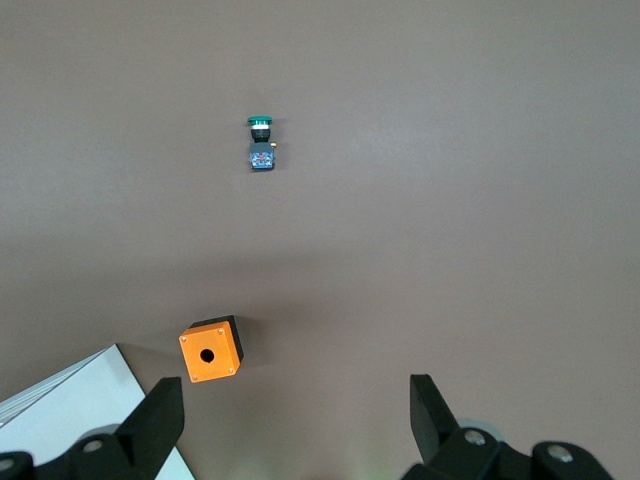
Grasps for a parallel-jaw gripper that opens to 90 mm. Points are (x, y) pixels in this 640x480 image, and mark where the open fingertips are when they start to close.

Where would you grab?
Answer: [[246, 156], [281, 156]]

